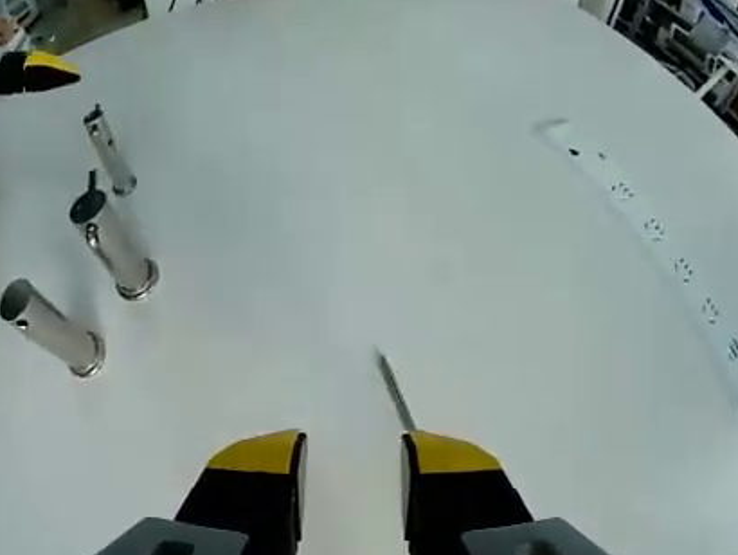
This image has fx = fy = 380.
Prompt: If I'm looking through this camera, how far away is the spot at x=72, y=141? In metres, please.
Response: Approx. 0.238 m.

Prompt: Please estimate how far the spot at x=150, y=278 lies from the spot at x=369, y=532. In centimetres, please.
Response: Approx. 16.4 cm.

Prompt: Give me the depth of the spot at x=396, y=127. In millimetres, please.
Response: Approx. 268 mm.

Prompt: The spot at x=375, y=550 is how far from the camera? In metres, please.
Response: Approx. 0.132 m.

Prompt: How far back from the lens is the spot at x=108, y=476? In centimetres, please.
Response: Approx. 12.9 cm.

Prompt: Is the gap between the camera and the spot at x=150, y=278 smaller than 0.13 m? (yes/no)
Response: No.

